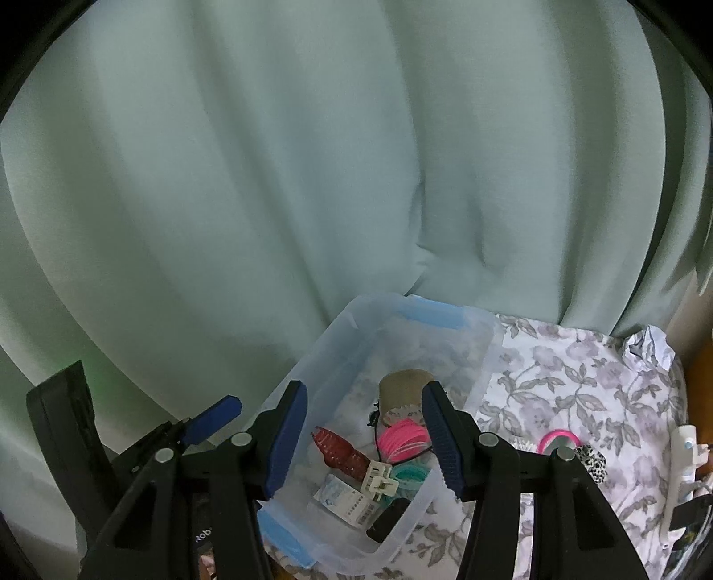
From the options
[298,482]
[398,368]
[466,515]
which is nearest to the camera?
[466,515]

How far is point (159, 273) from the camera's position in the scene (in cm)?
25.0

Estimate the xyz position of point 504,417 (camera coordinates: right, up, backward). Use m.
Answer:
(0.208, -0.152, -0.341)

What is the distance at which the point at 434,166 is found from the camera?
0.333m

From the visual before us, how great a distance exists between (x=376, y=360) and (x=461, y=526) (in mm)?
321

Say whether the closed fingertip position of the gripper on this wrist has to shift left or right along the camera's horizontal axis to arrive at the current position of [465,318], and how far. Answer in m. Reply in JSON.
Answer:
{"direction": "right", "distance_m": 0.119}

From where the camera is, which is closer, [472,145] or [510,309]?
[472,145]

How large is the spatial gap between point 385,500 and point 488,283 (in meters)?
0.375

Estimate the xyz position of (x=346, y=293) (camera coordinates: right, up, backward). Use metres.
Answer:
(-0.031, 0.039, -0.524)

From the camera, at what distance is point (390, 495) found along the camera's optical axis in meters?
0.278

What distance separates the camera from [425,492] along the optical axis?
0.574 feet

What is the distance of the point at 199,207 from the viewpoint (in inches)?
10.13

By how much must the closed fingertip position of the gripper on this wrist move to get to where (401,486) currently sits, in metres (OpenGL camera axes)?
(0.047, -0.177, -0.158)

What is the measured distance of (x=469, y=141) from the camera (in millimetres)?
264

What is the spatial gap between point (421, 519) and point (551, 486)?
30.4 cm

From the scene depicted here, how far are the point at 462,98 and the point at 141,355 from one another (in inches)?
18.05

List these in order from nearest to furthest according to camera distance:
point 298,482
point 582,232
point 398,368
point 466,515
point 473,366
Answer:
point 466,515, point 582,232, point 298,482, point 473,366, point 398,368

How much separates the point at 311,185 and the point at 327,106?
126mm

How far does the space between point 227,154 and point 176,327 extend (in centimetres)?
21.4

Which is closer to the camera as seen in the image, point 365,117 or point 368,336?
point 365,117

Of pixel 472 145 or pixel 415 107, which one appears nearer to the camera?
pixel 472 145

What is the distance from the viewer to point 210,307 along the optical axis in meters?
0.316

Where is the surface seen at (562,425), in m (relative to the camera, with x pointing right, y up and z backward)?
(0.288, -0.161, -0.291)

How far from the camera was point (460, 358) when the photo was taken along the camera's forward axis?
1.450 ft

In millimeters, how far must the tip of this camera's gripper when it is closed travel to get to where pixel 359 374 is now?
358

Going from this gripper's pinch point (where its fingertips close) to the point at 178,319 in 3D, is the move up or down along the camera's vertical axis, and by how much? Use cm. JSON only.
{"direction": "up", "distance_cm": 2.9}

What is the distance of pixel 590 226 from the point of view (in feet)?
0.845
